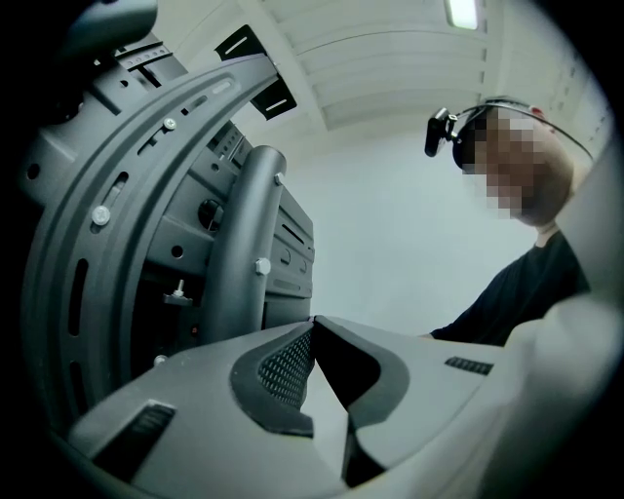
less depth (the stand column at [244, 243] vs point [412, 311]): stand column at [244, 243]
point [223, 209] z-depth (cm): 13.8
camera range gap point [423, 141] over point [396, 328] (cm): 16.5
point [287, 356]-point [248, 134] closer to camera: point [287, 356]
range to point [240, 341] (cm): 7.2
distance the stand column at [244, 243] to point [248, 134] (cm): 179.9
